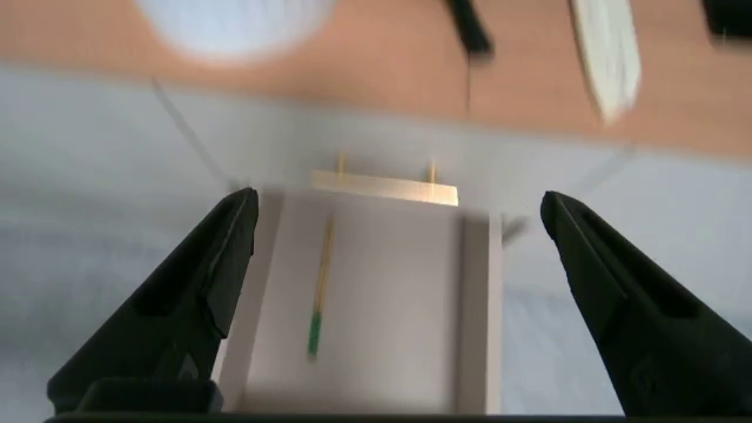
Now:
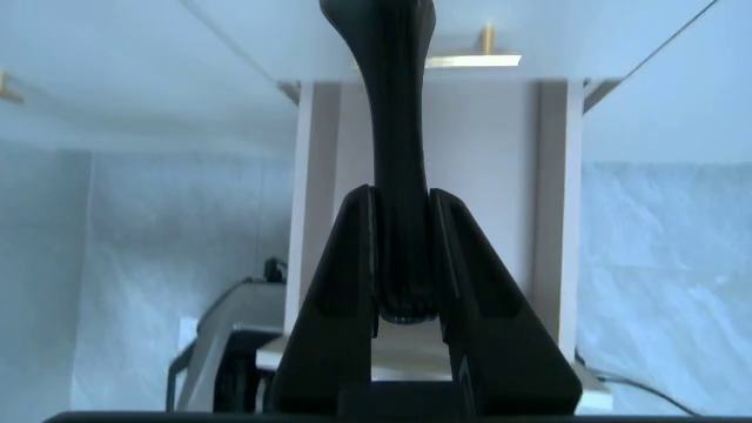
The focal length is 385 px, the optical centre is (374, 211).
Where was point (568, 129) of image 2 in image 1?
[490, 257]
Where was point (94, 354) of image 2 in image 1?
out of view
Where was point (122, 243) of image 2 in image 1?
out of view
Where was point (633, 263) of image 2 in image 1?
[540, 389]
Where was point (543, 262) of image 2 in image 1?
[466, 383]
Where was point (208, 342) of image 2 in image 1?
out of view
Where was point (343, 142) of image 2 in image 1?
[280, 245]
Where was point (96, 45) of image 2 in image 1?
[56, 119]
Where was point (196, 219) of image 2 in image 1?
[85, 311]
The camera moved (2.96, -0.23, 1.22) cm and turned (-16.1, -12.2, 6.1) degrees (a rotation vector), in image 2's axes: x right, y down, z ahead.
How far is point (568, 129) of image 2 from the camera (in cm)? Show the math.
In image 1: (490, 257)
Lens distortion: small
Without the rotation = (490, 257) rotated by (16.1, 12.2, -6.1) degrees = (588, 128)
Shift in x = 588 - 568 = 20 px
Pixels from centre = 588 - 374 = 214 px
Depth = (focal length * move right - pixels from centre * move ahead) / shift = (385 * 2.96 - 214 * 1.22) / 20 = (1139.6 - 261.08) / 20 = 878.52 / 20 = 43.9 cm
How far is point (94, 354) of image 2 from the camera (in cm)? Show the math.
In image 1: out of view, so can't triangulate
Depth by eye ~ 116.0 cm
